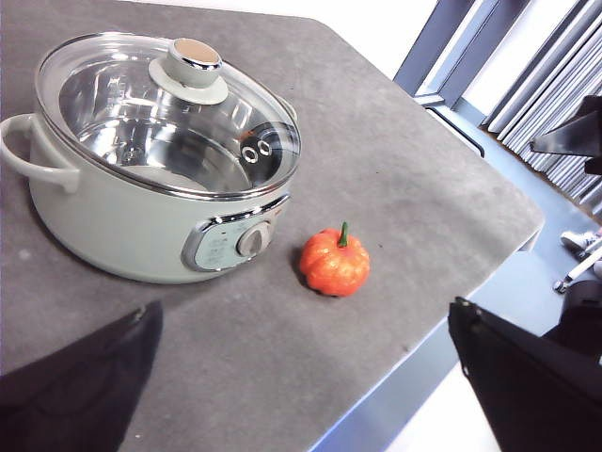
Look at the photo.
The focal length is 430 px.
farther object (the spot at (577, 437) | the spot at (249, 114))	The spot at (249, 114)
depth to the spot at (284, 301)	18.7 inches
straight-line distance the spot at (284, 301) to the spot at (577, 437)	15.9 inches
